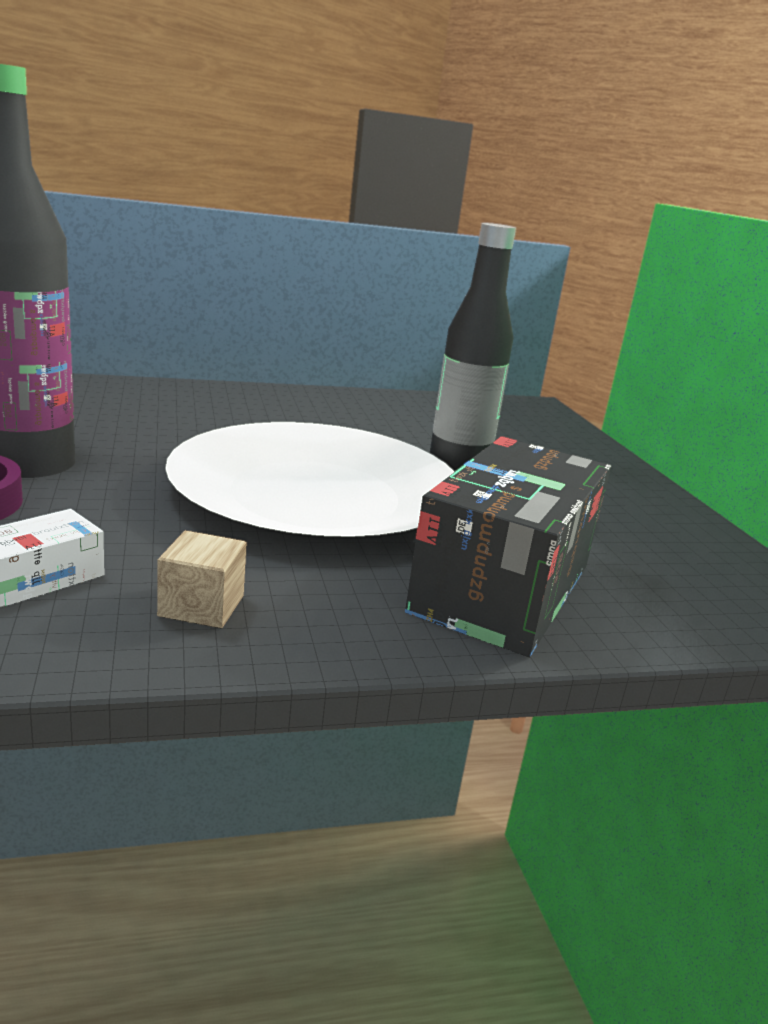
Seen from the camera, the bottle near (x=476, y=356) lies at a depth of 71.3 cm.
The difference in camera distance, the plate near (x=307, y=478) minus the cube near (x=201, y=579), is 23.9 cm.
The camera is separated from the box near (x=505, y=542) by 48.7 cm.
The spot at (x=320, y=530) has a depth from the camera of 61.9 cm.
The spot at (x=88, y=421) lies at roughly 80.0 cm from the camera.
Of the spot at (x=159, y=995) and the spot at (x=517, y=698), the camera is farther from the spot at (x=159, y=995).
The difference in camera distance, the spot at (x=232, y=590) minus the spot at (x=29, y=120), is -211.6 cm.
